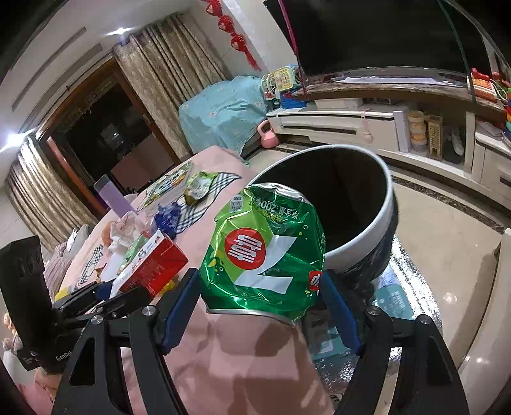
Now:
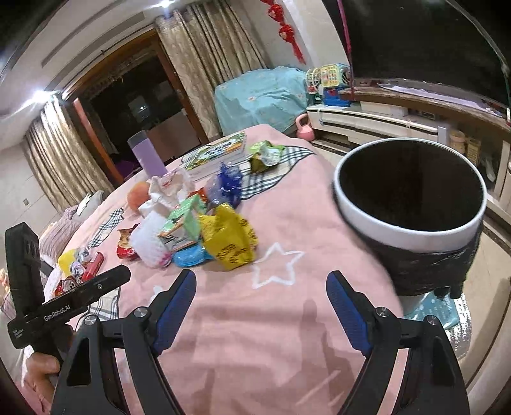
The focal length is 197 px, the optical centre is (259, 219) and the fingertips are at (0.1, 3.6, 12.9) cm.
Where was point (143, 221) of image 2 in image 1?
[109, 261]
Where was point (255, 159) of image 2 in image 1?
[186, 195]
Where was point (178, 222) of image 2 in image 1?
[128, 262]
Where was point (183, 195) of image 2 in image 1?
[137, 234]
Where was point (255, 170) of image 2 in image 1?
[190, 204]
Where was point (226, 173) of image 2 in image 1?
[163, 213]
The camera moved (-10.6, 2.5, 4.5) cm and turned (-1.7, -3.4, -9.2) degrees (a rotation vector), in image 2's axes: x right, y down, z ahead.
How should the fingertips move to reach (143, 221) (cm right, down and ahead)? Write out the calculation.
Same point in image 1: (109, 261)
Lens distortion: too large to triangulate
Depth: about 26.9 cm
Right of the camera: about -18.0 cm
Down from the camera: about 0.3 cm
From the fingertips = (right, down, depth) - fingertips = (-18.0, 0.3, 26.9) - (0.1, 3.6, 12.9) = (-18.1, -3.3, 14.0) cm
If I closed now, would that point be between the fingertips? no
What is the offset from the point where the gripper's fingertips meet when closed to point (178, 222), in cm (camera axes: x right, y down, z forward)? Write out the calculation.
Same point in image 1: (128, 262)
Lens distortion: too large to triangulate
Depth: about 24.3 cm
Right of the camera: about -10.6 cm
Down from the camera: about 0.4 cm
From the fingertips = (right, down, depth) - fingertips = (-10.6, 0.4, 24.3) - (0.1, 3.6, 12.9) = (-10.7, -3.2, 11.4) cm
If I closed now, would that point be between the fingertips? no
